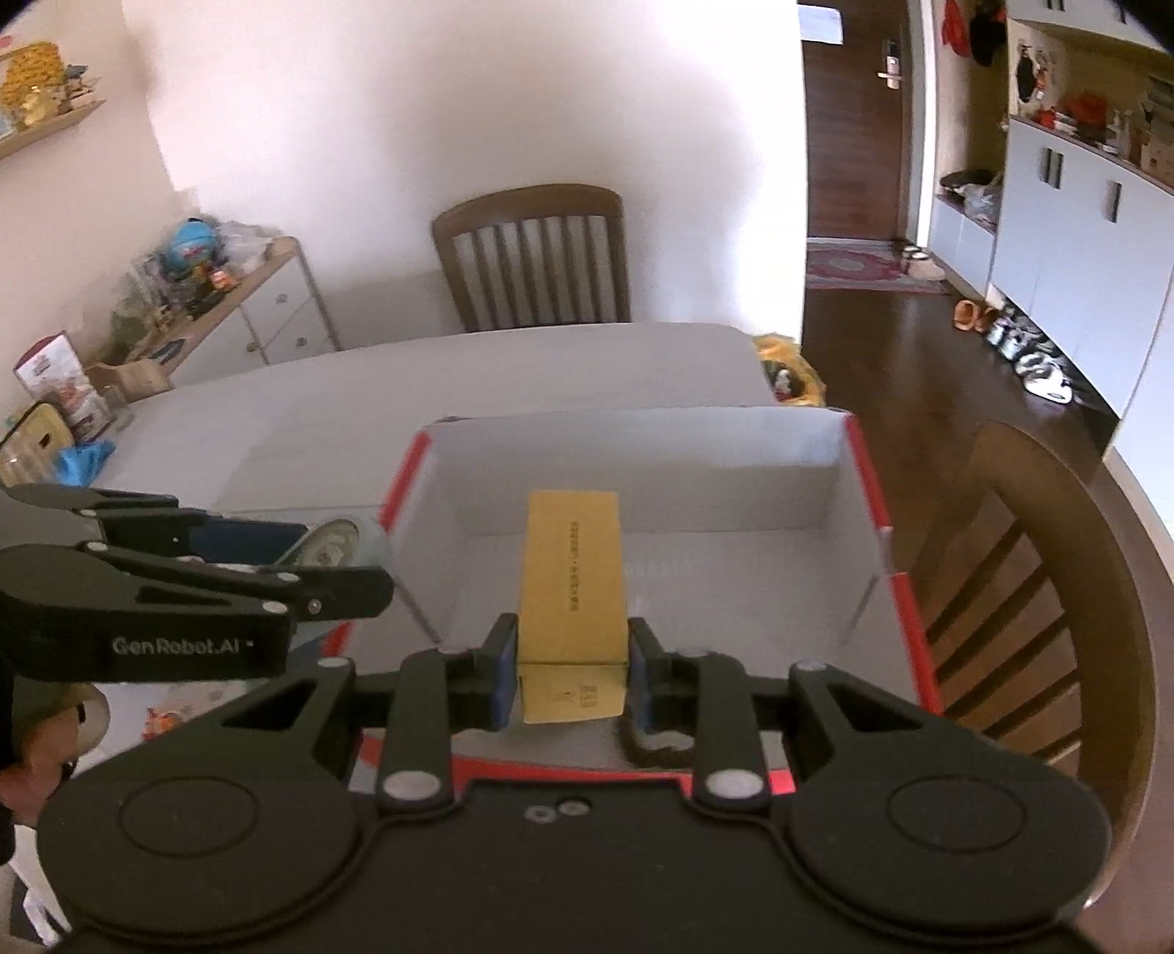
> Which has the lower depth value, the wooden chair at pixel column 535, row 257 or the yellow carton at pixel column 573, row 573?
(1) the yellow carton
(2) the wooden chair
(1)
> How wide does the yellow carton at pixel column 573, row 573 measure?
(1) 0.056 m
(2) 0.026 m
(2)
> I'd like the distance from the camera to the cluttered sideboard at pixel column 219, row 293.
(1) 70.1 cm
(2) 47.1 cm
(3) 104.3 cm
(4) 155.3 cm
(3)
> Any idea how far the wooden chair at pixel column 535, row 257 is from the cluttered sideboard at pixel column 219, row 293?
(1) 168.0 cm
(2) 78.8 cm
(2)
